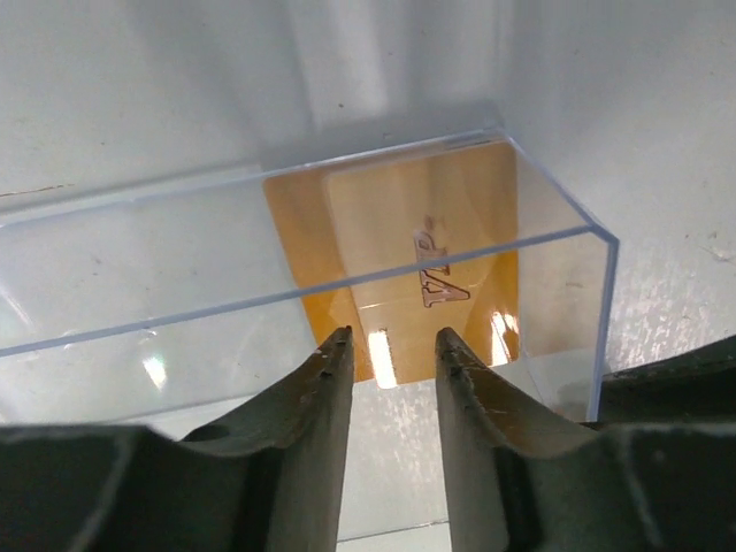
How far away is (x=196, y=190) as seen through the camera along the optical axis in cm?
14.6

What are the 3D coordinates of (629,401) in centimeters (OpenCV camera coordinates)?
(6.7, 3.2, 12.2)

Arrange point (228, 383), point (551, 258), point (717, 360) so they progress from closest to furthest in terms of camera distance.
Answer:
point (717, 360) < point (551, 258) < point (228, 383)

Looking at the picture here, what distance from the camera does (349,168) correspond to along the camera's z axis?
0.469 feet

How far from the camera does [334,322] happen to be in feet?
0.569

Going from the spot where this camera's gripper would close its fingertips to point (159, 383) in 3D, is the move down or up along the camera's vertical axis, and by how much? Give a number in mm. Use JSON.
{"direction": "down", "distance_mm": 21}

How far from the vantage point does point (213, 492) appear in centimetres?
4.9

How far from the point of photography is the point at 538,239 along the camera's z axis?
156 millimetres

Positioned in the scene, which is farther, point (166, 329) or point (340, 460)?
point (166, 329)

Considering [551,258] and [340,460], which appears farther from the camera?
[551,258]

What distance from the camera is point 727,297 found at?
0.602ft

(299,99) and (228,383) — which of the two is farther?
(228,383)

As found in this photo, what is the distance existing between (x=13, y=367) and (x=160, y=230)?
0.082m

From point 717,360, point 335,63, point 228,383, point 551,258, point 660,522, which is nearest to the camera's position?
point 660,522

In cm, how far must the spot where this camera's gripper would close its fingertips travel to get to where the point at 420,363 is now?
4.2

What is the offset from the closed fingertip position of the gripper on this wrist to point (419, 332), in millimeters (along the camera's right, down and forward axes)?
(11, 1, 27)

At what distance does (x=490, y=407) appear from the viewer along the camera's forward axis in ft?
0.277

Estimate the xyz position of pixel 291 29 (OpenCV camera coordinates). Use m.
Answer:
(-0.019, -0.061, 0.123)

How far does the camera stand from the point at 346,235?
0.153 metres

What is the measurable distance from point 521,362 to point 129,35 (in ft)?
0.550

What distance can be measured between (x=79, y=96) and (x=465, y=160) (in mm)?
102

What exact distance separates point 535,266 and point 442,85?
0.233ft

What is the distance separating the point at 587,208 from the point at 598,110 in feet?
0.105

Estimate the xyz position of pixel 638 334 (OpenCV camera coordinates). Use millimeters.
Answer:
(109, 23, 192)

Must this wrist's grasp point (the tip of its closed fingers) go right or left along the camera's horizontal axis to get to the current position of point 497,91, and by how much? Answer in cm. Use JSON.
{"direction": "right", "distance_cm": 2.8}

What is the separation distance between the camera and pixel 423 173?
0.464 feet

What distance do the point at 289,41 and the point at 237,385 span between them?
125mm
